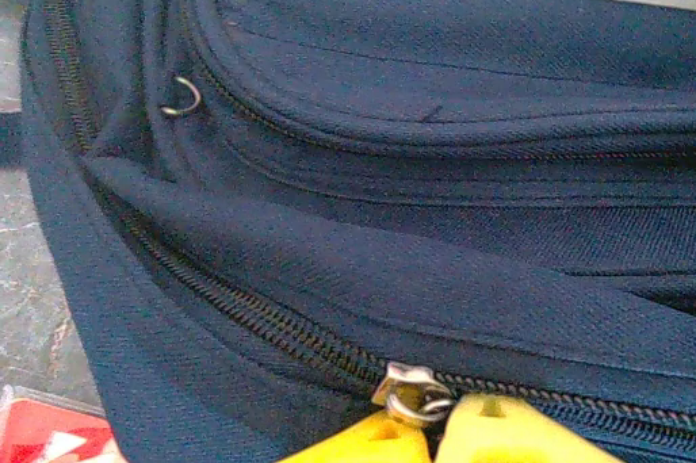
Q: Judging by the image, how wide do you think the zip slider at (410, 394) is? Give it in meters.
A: 0.011 m.
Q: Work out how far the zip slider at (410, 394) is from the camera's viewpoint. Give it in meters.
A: 0.084 m.
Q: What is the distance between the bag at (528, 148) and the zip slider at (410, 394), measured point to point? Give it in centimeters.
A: 5.2 cm.
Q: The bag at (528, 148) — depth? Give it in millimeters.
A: 105 mm.
